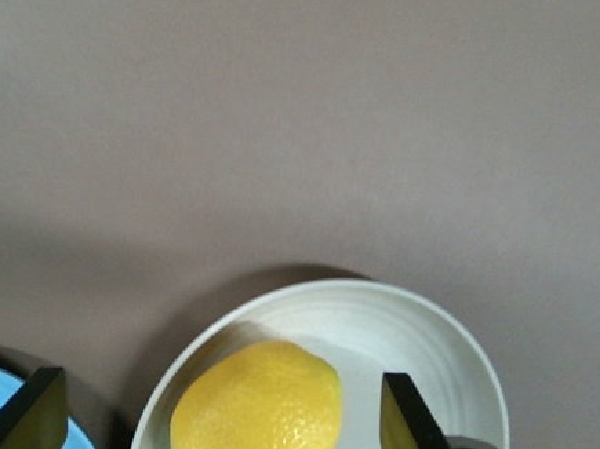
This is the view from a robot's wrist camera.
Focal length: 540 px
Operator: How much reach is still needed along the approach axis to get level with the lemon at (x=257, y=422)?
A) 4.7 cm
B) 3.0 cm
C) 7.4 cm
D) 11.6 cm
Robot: A) 4.7 cm
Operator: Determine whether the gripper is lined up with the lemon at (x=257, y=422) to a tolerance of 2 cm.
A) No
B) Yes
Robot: A) No
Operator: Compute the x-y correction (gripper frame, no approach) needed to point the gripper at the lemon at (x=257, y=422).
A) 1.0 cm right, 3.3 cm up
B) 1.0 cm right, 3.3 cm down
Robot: B) 1.0 cm right, 3.3 cm down
